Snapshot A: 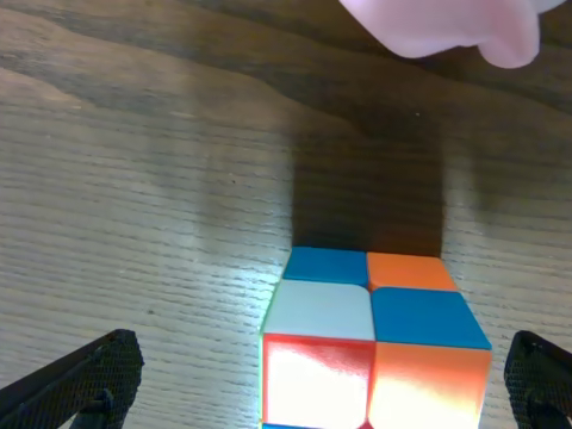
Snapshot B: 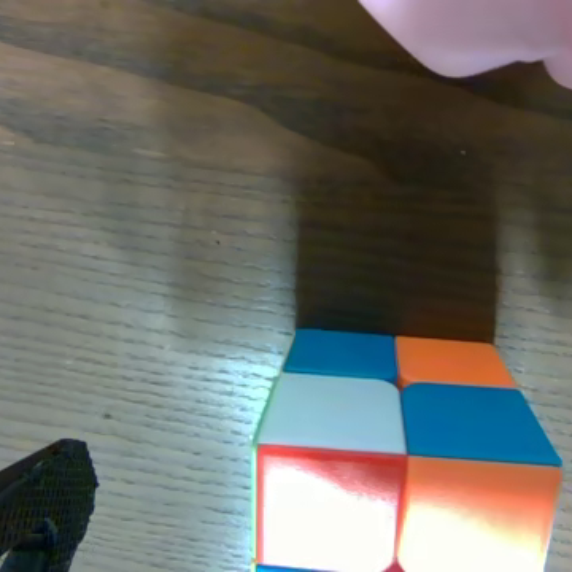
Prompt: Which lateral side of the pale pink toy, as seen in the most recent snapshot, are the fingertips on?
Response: left

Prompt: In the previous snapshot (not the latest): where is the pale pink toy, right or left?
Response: right

